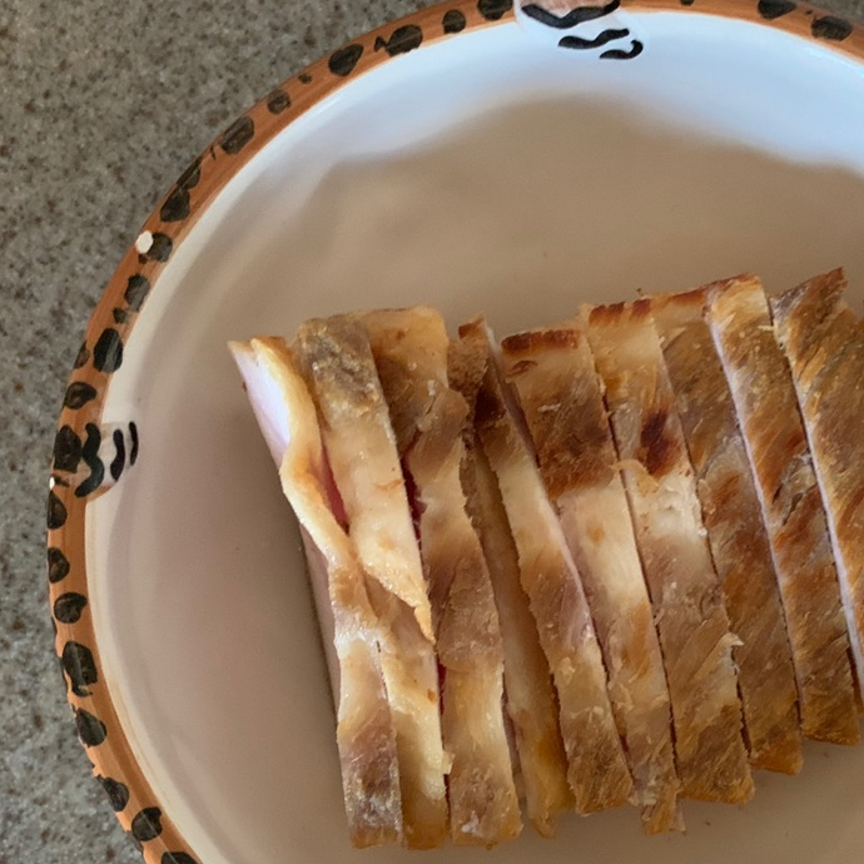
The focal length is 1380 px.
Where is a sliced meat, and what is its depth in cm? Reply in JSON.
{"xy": [452, 569], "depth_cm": 25.8}
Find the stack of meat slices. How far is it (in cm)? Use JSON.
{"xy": [636, 550], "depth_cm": 26.6}
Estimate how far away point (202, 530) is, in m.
0.280
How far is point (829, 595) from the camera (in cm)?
26.9
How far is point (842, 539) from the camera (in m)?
0.266
